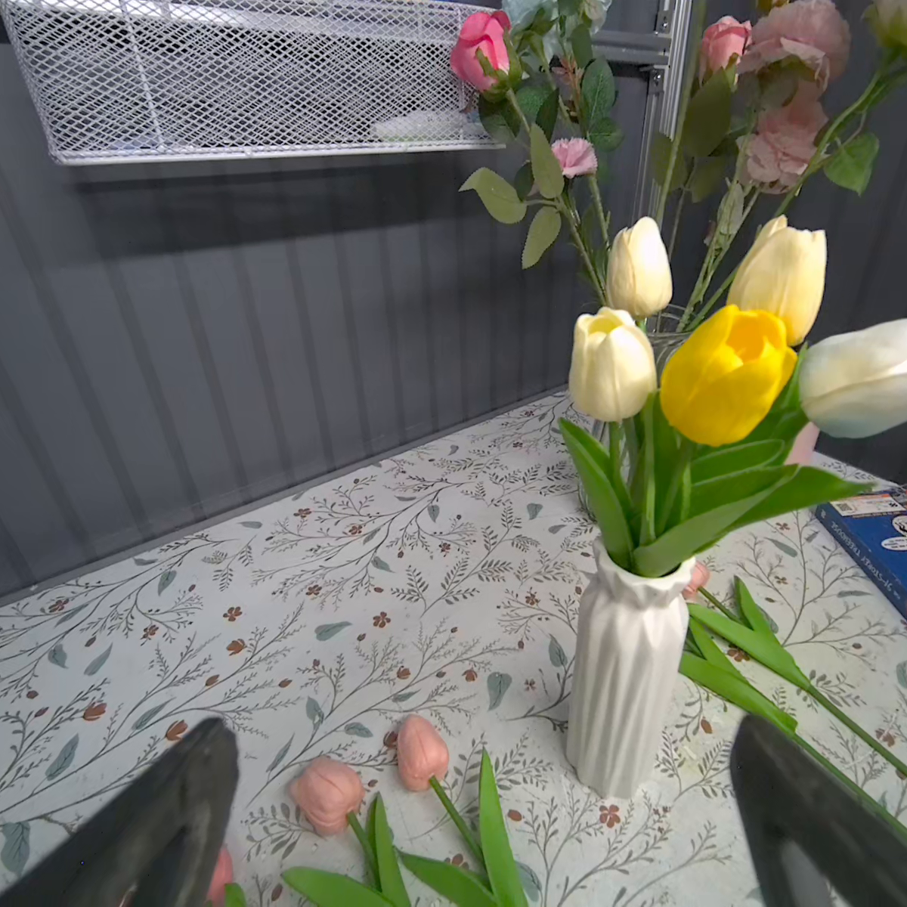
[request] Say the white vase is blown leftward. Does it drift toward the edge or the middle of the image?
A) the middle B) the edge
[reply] A) the middle
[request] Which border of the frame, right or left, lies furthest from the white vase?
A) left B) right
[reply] A) left
